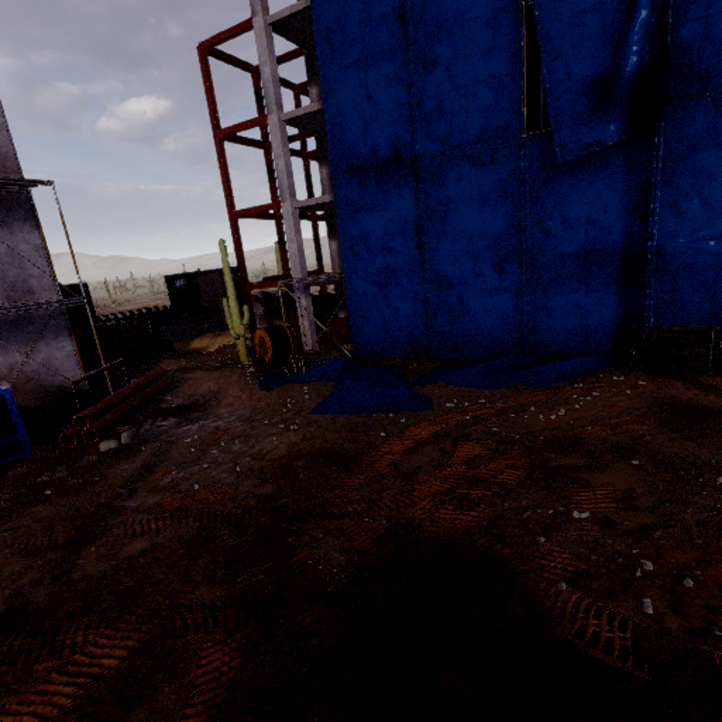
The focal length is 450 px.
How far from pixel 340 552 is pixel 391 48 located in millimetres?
18224

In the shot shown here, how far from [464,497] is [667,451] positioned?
4568 mm

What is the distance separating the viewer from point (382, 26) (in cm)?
1781

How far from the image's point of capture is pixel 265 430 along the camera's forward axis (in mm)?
13483

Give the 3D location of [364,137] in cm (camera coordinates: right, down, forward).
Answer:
(17, -904, 1915)

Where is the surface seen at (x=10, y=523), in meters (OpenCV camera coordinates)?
(-7.53, 3.53, 9.60)

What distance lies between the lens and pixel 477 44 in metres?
16.4

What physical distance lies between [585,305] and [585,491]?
1030 centimetres

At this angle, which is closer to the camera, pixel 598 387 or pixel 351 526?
pixel 351 526

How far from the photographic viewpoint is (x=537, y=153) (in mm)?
16214

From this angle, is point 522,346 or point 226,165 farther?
point 226,165

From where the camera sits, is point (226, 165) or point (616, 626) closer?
point (616, 626)

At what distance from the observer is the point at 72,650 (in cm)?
587

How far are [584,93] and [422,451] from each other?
41.7 ft

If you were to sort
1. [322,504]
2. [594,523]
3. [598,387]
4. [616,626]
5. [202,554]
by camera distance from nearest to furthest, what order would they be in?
[616,626] < [594,523] < [202,554] < [322,504] < [598,387]

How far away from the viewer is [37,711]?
5.00m

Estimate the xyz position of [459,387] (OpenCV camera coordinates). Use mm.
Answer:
(3408, 944, 15527)

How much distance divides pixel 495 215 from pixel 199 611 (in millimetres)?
16065

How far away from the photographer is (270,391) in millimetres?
17816

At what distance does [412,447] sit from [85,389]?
47.5 ft

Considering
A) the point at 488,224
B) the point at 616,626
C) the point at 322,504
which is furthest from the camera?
the point at 488,224

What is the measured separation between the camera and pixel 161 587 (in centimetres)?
706

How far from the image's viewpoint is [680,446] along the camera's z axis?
943 centimetres
